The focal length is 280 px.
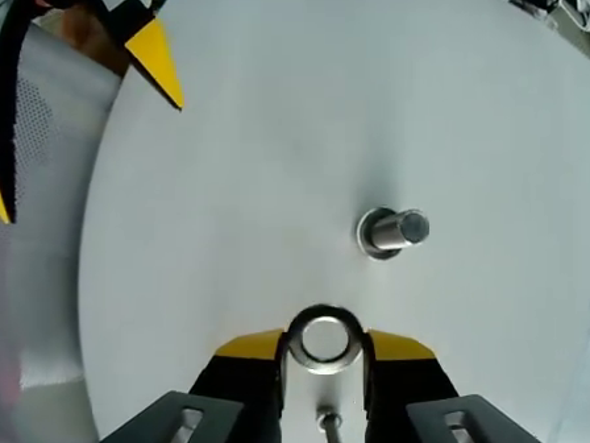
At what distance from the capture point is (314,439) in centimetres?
17.3

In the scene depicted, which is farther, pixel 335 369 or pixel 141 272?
pixel 141 272

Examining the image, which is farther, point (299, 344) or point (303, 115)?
point (303, 115)

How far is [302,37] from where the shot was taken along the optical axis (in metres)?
0.214

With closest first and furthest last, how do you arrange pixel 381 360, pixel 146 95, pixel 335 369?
pixel 381 360
pixel 335 369
pixel 146 95

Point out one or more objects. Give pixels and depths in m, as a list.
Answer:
- large metal washer [325,314]: 0.121 m
- large bolt [391,230]: 0.136 m
- small bolt [332,433]: 0.151 m

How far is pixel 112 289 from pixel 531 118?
43.9 cm

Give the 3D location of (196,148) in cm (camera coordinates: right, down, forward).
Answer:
(-7.6, -5.5, 20.1)

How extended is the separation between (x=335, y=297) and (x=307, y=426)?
110mm

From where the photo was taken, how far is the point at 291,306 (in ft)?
0.613

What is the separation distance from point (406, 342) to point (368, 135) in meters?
0.159

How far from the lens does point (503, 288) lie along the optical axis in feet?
0.617

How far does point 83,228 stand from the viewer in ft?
0.637

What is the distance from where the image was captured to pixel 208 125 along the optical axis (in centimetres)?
20.3

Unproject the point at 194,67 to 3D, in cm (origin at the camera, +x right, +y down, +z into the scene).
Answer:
(-9.2, -13.4, 21.0)

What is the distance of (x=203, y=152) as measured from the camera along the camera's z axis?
0.200 m

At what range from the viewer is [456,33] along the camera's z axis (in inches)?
8.63

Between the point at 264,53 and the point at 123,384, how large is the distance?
31.2cm
